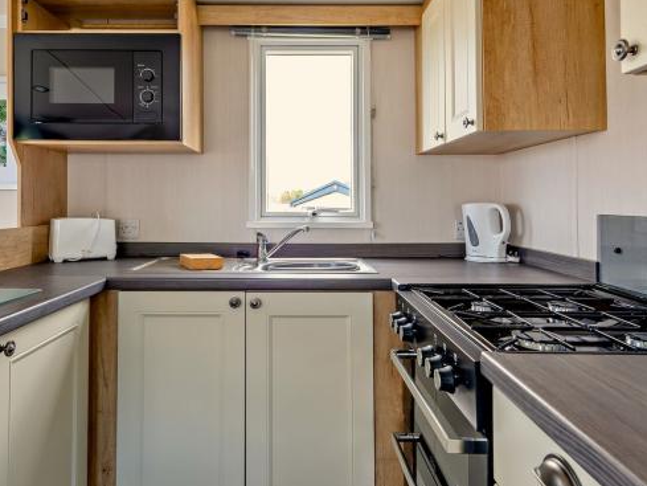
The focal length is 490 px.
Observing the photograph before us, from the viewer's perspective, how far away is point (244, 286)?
1.68 m

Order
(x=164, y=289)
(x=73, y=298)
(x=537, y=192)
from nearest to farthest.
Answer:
(x=73, y=298) < (x=164, y=289) < (x=537, y=192)

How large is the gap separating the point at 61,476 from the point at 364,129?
1861 millimetres

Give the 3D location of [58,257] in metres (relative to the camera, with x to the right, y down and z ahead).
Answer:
(-1.15, 0.06, 2.01)

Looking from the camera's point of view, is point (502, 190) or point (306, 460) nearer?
point (306, 460)

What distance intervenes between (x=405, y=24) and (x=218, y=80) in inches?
35.7

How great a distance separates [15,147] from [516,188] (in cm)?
216

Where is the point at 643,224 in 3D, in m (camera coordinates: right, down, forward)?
(0.88, -0.05, 1.46)

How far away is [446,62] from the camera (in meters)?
1.96

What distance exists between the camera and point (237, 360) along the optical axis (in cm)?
168

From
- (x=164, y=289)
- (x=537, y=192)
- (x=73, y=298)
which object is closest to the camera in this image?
(x=73, y=298)

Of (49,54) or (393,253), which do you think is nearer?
(49,54)

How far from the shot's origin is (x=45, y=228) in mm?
2057

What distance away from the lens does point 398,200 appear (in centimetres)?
241

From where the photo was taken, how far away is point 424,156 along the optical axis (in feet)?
7.93

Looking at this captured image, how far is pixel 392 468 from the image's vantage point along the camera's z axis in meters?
1.74

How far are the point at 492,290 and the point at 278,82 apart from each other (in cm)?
143

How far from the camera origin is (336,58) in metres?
2.40

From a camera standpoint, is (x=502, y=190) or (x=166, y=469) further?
(x=502, y=190)

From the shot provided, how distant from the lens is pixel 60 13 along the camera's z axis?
6.88 feet

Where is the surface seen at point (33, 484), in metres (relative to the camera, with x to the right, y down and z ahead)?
(-0.78, 0.65, 1.24)

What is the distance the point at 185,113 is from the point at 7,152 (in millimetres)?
1023

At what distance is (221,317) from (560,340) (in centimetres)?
107
